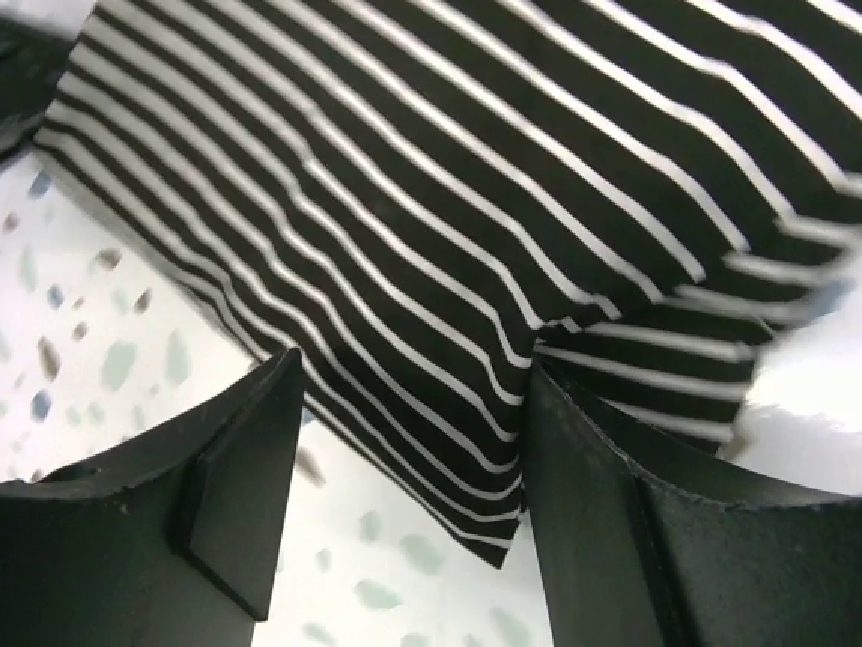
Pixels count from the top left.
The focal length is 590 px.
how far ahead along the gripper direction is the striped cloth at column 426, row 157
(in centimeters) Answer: Approx. 3.8 centimeters
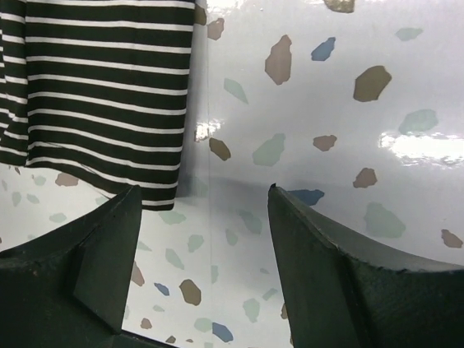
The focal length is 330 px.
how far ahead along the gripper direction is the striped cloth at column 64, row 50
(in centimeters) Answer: Approx. 6.8 centimeters
